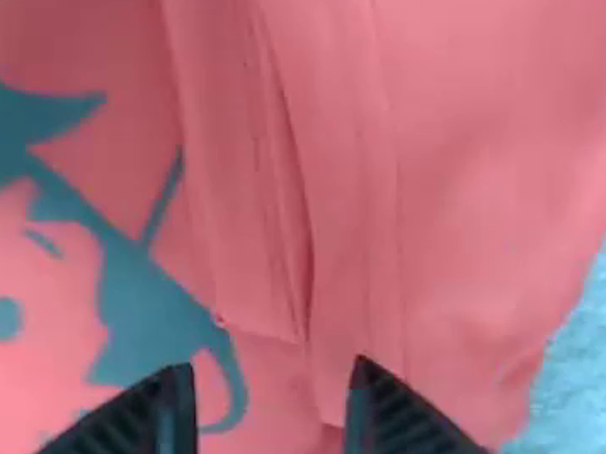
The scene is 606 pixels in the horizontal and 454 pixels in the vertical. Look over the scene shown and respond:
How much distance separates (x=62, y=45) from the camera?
13.7 cm

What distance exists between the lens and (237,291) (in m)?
0.144

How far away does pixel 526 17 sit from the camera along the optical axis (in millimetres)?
136

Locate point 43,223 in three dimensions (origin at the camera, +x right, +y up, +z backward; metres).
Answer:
(-0.051, 0.001, -0.148)

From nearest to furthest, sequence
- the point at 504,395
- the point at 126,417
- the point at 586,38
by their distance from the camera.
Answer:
the point at 126,417, the point at 586,38, the point at 504,395

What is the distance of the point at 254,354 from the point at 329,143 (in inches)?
1.85

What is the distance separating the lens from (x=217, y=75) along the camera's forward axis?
13.3cm

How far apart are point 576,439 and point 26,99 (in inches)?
5.29

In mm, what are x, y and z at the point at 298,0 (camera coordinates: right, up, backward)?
(-1, 37, -128)

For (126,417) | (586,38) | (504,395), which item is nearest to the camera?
(126,417)

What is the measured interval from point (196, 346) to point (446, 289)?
52 millimetres

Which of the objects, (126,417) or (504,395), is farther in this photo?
(504,395)

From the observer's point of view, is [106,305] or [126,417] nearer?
[126,417]

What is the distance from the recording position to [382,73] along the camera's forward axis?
13.0 cm

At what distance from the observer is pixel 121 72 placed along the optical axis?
13.8cm

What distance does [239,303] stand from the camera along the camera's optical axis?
0.145 m

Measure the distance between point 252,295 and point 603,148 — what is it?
67 millimetres

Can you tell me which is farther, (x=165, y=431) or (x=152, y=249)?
(x=152, y=249)

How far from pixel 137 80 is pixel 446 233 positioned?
6.2cm

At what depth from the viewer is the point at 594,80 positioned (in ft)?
0.456

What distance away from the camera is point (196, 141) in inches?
5.36

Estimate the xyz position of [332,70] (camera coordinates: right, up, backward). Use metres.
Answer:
(0.005, 0.026, -0.129)
